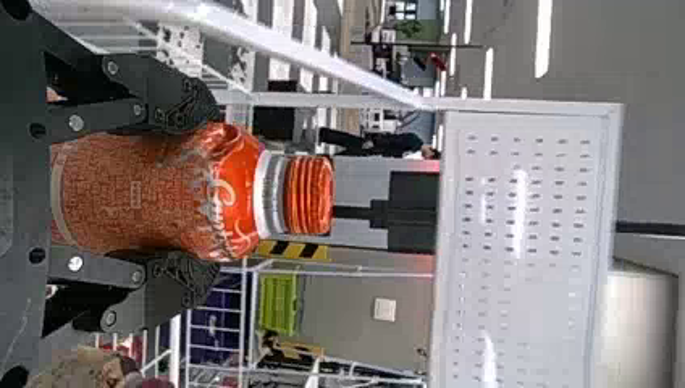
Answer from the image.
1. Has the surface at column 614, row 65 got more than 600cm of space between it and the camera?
no
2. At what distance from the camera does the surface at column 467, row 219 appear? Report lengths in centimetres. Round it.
approx. 41cm
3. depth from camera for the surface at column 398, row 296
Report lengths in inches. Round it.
approx. 81in
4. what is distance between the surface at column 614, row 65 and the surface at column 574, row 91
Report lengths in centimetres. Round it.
approx. 54cm
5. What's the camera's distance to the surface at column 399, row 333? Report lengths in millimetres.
approx. 2051mm
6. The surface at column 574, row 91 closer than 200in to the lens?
yes
